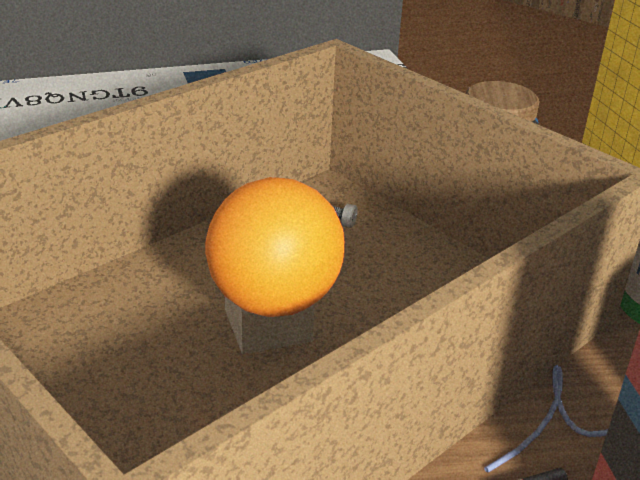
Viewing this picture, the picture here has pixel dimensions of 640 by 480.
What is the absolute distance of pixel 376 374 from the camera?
415 mm

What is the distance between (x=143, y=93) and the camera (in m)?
0.911

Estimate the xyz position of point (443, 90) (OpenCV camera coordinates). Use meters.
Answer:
(0.093, -0.113, 0.652)

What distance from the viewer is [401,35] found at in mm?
3629

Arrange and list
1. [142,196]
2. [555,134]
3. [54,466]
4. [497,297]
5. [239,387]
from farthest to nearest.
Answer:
[142,196], [555,134], [239,387], [497,297], [54,466]

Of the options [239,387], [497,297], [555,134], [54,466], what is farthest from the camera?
[555,134]

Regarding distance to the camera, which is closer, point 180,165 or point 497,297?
point 497,297

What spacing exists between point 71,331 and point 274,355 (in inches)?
5.48

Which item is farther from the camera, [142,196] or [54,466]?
[142,196]

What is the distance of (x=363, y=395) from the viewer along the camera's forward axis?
16.33 inches

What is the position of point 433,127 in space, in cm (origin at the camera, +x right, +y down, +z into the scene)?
(8.8, -8.7, 66.9)

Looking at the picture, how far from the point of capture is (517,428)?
52.9cm

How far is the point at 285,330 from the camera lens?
1.876 feet

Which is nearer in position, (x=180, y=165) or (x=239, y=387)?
(x=239, y=387)

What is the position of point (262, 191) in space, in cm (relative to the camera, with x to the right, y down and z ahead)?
(-3.3, -2.8, 49.3)

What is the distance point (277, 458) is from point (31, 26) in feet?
2.199

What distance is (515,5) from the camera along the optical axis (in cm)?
400.8

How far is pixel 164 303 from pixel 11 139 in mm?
152

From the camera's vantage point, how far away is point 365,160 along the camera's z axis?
2.436ft

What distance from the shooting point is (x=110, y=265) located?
0.648 meters

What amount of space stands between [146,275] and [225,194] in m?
0.105

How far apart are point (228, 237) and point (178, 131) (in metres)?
0.184

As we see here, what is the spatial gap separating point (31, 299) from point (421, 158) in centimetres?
31.5
